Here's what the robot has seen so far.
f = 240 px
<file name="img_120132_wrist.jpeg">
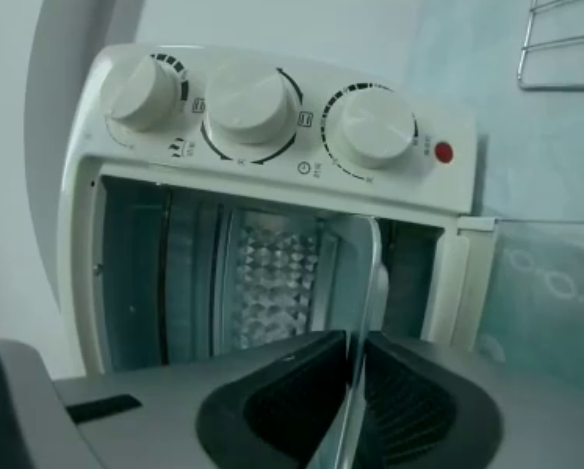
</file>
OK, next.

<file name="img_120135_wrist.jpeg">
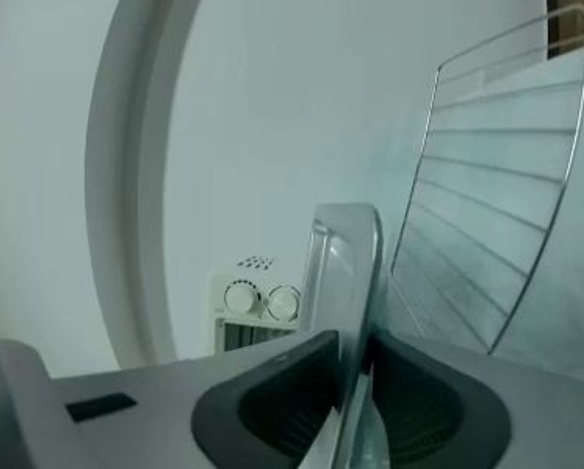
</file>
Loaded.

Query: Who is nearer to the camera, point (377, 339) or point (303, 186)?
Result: Point (377, 339)
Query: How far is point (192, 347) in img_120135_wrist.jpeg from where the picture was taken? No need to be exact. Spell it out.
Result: Eight hundred forty-five millimetres
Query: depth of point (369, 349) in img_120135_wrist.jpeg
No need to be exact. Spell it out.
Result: Ninety-five millimetres
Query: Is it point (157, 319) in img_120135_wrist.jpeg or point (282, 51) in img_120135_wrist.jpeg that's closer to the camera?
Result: Point (282, 51) in img_120135_wrist.jpeg
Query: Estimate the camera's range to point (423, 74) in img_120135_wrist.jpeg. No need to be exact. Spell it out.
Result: Five hundred ten millimetres
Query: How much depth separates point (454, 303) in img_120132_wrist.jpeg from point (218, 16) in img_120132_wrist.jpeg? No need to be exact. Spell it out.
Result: Two hundred sixty-five millimetres
